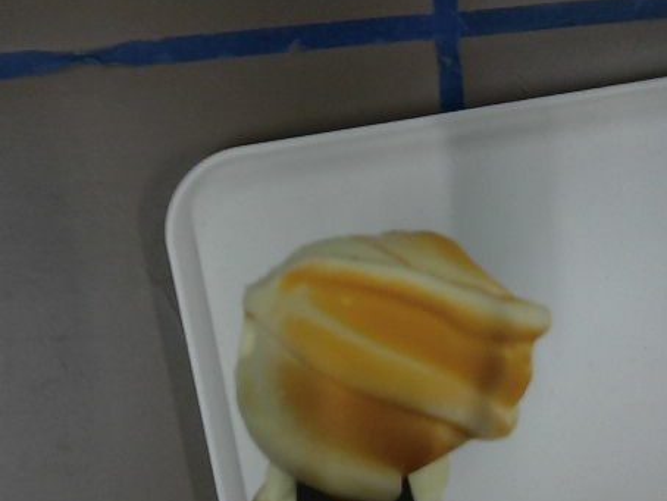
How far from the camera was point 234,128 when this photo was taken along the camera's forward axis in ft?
0.901

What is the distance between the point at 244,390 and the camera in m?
0.133

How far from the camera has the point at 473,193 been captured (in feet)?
0.950

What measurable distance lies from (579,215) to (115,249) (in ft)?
0.648

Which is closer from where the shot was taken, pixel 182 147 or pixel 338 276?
pixel 338 276

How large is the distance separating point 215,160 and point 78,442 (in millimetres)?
138

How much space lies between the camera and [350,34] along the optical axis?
0.273 m

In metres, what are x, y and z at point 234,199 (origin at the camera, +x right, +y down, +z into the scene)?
(-0.041, -0.021, 0.278)

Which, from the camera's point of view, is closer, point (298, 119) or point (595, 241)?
point (298, 119)

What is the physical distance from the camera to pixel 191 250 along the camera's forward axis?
279mm

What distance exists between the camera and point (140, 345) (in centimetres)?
28.7

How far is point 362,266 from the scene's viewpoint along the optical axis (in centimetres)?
12.7

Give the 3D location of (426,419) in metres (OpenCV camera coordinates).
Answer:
(0.017, 0.031, 0.125)

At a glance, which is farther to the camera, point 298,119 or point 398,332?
point 298,119

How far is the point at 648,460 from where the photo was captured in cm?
32.3

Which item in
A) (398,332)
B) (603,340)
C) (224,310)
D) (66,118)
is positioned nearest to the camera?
(398,332)

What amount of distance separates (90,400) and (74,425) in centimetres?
1.3

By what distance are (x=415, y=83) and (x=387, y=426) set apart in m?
0.185

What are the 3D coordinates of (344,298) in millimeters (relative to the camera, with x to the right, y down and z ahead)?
(2, 9, 125)

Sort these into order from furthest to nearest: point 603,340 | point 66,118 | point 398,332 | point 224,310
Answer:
point 603,340 → point 224,310 → point 66,118 → point 398,332

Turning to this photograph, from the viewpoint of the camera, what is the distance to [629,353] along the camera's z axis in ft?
1.023

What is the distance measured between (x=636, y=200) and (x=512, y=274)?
62 mm

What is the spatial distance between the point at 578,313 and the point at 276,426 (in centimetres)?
21.2
